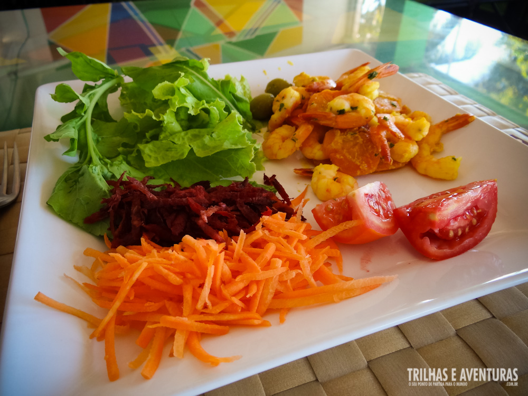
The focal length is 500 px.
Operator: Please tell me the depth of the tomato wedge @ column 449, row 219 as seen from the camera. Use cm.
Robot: Depth: 26 cm.
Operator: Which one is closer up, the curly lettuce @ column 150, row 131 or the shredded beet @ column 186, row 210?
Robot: The shredded beet is closer.
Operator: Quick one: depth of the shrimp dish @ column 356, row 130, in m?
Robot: Roughly 0.33 m from the viewpoint.
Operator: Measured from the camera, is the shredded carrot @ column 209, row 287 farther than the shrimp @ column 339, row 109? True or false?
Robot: False.
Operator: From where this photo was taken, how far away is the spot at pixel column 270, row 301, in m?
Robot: Depth: 0.23 m.
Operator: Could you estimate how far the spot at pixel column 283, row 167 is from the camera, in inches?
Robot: Depth: 14 in.
